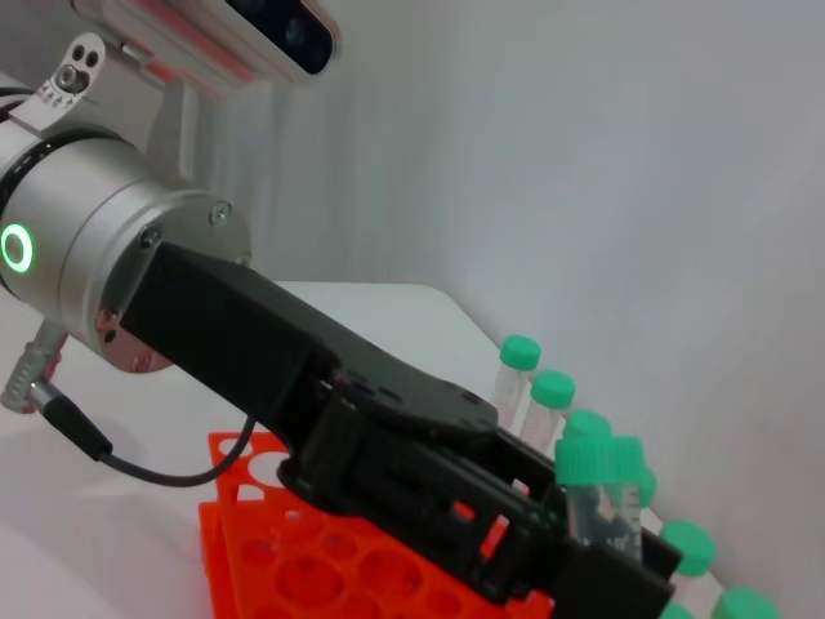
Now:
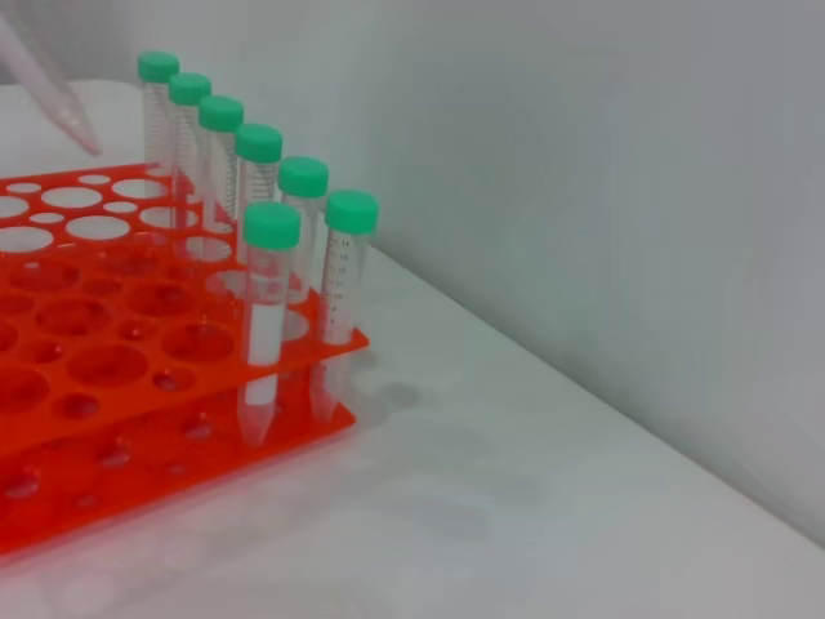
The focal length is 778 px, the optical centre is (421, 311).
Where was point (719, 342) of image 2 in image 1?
out of view
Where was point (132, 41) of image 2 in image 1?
[457, 257]
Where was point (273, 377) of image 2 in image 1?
out of view
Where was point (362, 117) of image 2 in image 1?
[698, 409]
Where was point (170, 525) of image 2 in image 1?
out of view
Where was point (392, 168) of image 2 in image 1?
[724, 472]
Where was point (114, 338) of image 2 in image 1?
out of view
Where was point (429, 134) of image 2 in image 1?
[782, 457]
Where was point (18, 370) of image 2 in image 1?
out of view
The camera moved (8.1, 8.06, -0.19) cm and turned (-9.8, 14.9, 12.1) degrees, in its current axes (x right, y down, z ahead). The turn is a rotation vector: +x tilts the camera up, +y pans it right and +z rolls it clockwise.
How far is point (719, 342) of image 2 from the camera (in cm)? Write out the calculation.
Match in image 1: out of view, so can't triangulate
Estimated depth ≈ 38.5 cm
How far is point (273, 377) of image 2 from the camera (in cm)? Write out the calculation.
Match in image 1: out of view, so can't triangulate
Estimated depth ≈ 32.4 cm
